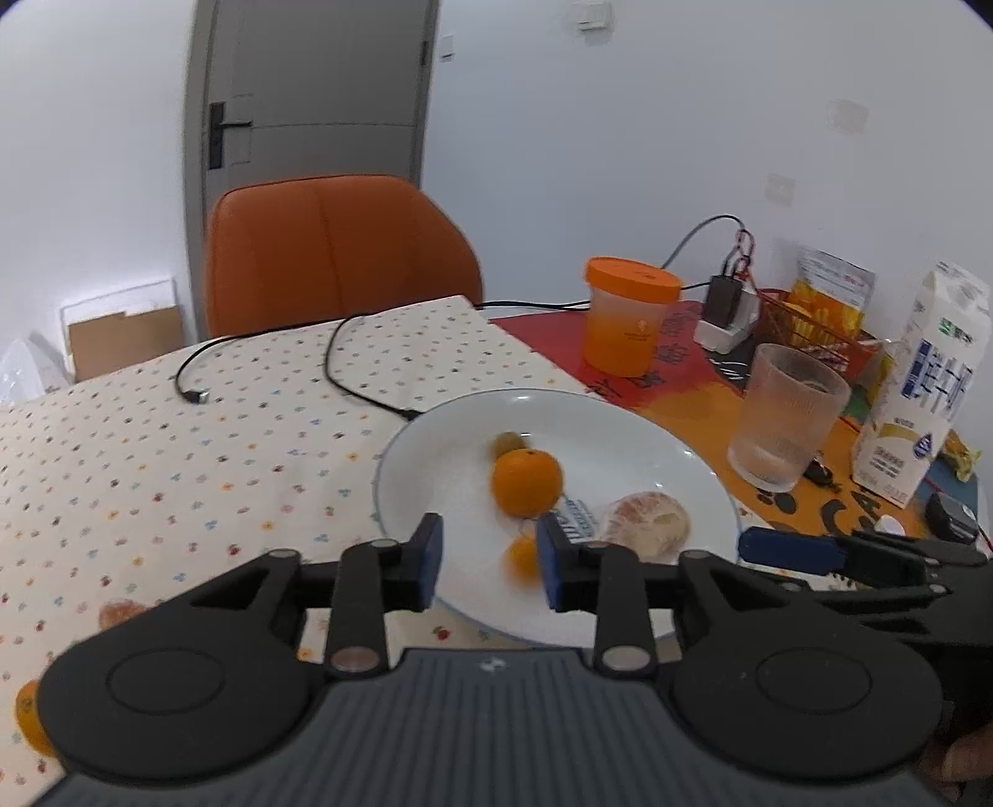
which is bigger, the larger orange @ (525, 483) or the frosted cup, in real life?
the frosted cup

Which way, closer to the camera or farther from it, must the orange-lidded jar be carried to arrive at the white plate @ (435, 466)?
closer

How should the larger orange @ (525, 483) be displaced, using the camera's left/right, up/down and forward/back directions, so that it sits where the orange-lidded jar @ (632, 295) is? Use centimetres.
11.3 centimeters right, 15.1 centimeters up, 15.3 centimeters forward

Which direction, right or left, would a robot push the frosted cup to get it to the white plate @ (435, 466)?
left

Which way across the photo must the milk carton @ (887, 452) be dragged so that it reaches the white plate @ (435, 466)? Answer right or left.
left

